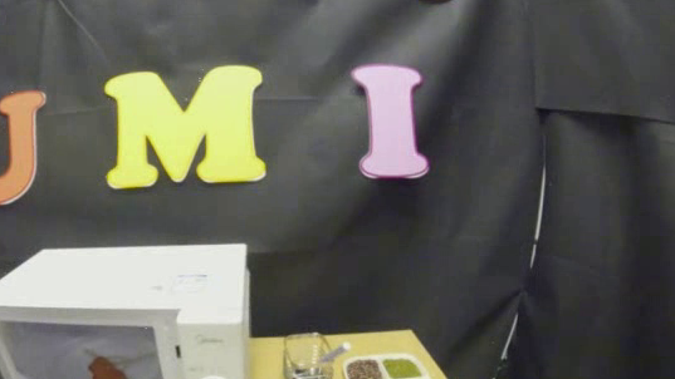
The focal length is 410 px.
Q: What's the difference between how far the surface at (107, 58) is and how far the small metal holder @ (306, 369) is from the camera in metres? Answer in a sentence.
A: Relative to the small metal holder @ (306, 369), the surface at (107, 58) is further back by 0.208 metres.
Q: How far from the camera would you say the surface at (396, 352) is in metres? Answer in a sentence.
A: The surface at (396, 352) has a depth from the camera of 0.769 metres.
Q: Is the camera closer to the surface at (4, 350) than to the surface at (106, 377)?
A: yep
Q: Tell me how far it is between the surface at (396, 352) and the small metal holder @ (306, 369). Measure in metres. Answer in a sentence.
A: The segment joining the surface at (396, 352) and the small metal holder @ (306, 369) has a length of 0.255 metres.
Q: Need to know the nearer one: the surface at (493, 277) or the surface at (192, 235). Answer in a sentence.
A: Looking at the surface at (493, 277) and the surface at (192, 235), what sits nearer the lens is the surface at (192, 235).
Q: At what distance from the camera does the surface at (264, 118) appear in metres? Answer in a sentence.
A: By my estimate, the surface at (264, 118) is 0.907 metres from the camera.
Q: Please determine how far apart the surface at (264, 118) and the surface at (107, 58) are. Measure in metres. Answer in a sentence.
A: The Euclidean distance from the surface at (264, 118) to the surface at (107, 58) measures 0.412 metres.
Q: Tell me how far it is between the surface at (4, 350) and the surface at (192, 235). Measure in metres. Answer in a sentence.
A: The segment joining the surface at (4, 350) and the surface at (192, 235) has a length of 0.518 metres.
